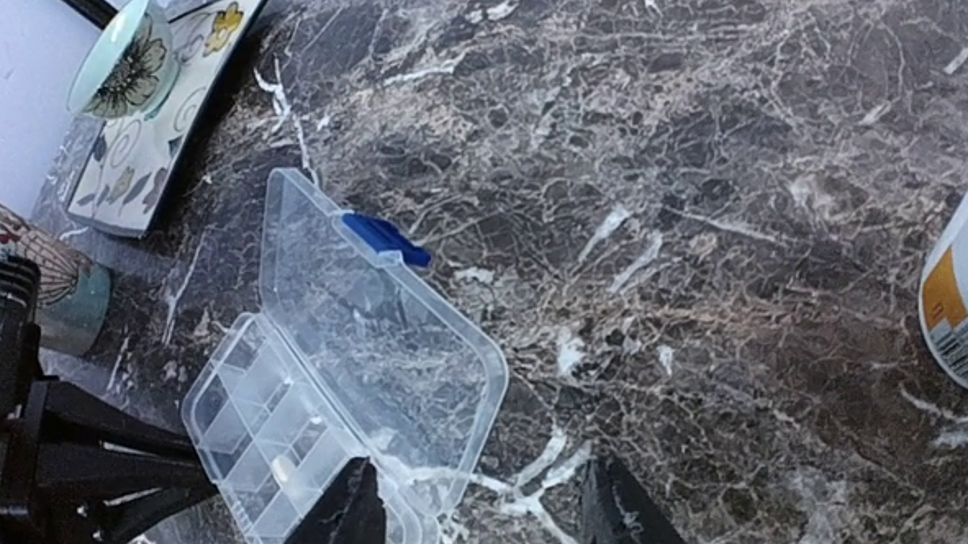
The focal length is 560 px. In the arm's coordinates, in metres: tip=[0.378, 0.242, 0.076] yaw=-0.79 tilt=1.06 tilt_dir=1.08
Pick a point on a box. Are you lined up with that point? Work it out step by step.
Box: pixel (302, 433)
Spot straight below the gripper: (595, 485)
Gap right in the image: about -0.115 m
Gap up in the image: about 0.020 m
Image right, in the arm's axes = (cos(yaw), sin(yaw)) = (cos(-0.79), sin(-0.79)) = (0.704, -0.710)
Image up, in the arm's axes = (-sin(yaw), cos(yaw)) = (0.710, 0.704)
Move = gap right * image right + gap up * image up = -0.115 * (0.704, -0.710) + 0.020 * (0.710, 0.704) = (-0.067, 0.096) m
New position = tip + move = (0.378, 0.242) + (-0.067, 0.096) = (0.311, 0.338) m
Distance to move = sqrt((-0.067)^2 + 0.096^2) = 0.117 m
Lined up (within 0.02 m)? 0.117 >= 0.02, so no
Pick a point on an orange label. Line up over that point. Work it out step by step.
Orange label: pixel (947, 292)
Spot straight below the gripper: (595, 485)
Gap right in the image: about 0.099 m
Gap up in the image: about 0.026 m
Image right, in the arm's axes = (cos(yaw), sin(yaw)) = (cos(-0.79), sin(-0.79)) = (0.704, -0.710)
Image up, in the arm's axes = (-sin(yaw), cos(yaw)) = (0.710, 0.704)
Move = gap right * image right + gap up * image up = 0.099 * (0.704, -0.710) + 0.026 * (0.710, 0.704) = (0.088, -0.052) m
New position = tip + move = (0.378, 0.242) + (0.088, -0.052) = (0.466, 0.190) m
Distance to move = sqrt(0.088^2 + (-0.052)^2) = 0.102 m
Lined up already (within 0.02 m)? 0.102 >= 0.02, so no
